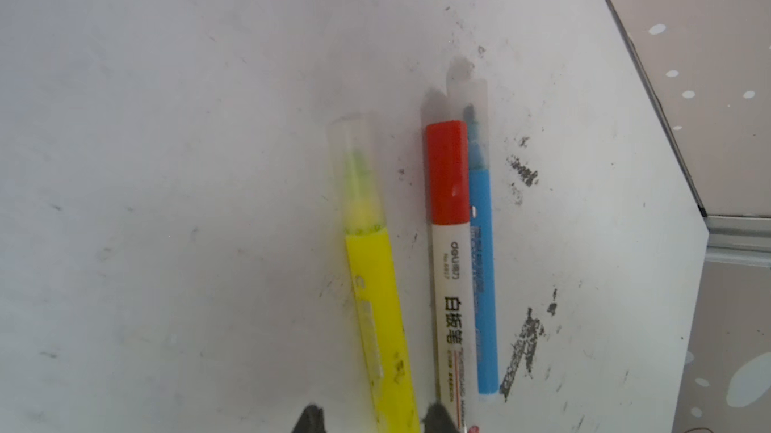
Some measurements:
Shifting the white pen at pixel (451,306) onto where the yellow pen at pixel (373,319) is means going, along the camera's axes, 30 mm left, 0 mm down and 17 mm back.
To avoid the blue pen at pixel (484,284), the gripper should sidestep left.
